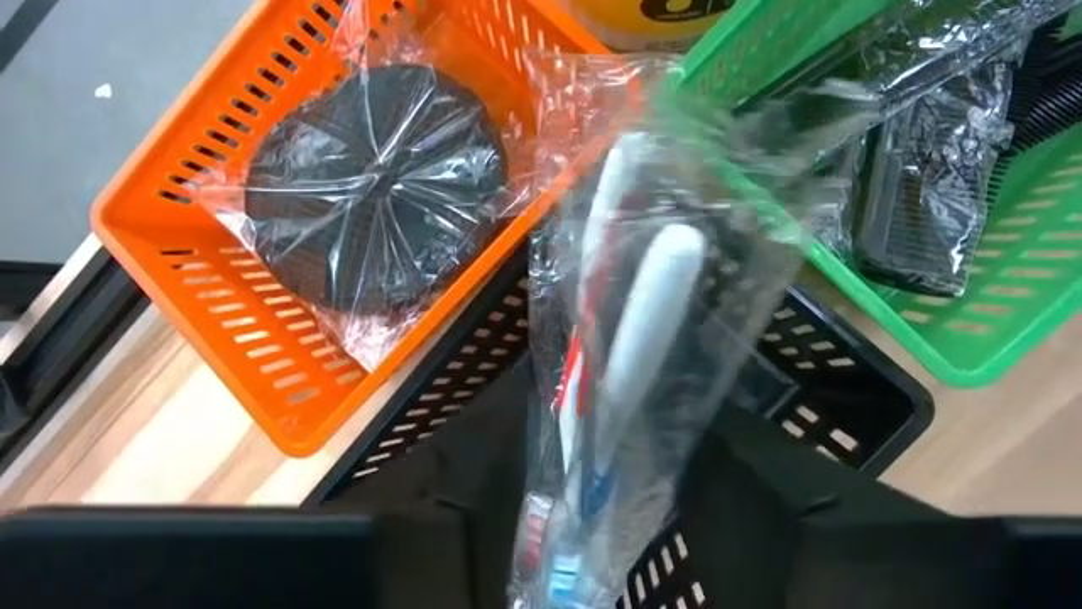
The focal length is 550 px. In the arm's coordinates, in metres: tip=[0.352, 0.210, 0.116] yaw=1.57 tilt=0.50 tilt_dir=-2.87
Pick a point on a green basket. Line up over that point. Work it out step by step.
Green basket: at (967, 335)
Going straight down, the gripper lands at: (595, 404)
Gap right in the image ~ 0.095 m
Gap up in the image ~ 0.016 m
Image right, in the arm's axes = (cos(yaw), sin(yaw)) = (cos(1.57), sin(1.57)) = (0.001, 1.000)
Image up, in the arm's axes = (-sin(yaw), cos(yaw)) = (-1.000, 0.001)
Move = gap right * image right + gap up * image up = 0.095 * (0.001, 1.000) + 0.016 * (-1.000, 0.001) = (-0.016, 0.095) m
New position = tip + move = (0.352, 0.210) + (-0.016, 0.095) = (0.336, 0.305) m
Length of the move = sqrt((-0.016)**2 + 0.095**2) = 0.096 m
Lined up before moving (within 0.02 m)? 0.096 >= 0.02, so no
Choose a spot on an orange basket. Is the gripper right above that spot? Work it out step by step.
Orange basket: at (291, 374)
Going straight down, the gripper lands at: (595, 404)
Gap right in the image ~ -0.108 m
Gap up in the image ~ 0.007 m
Image right, in the arm's axes = (cos(yaw), sin(yaw)) = (cos(1.57), sin(1.57)) = (0.001, 1.000)
Image up, in the arm's axes = (-sin(yaw), cos(yaw)) = (-1.000, 0.001)
Move = gap right * image right + gap up * image up = -0.108 * (0.001, 1.000) + 0.007 * (-1.000, 0.001) = (-0.007, -0.108) m
New position = tip + move = (0.352, 0.210) + (-0.007, -0.108) = (0.345, 0.102) m
Length of the move = sqrt((-0.007)**2 + (-0.108)**2) = 0.108 m
Lined up (within 0.02 m)? 0.108 >= 0.02, so no
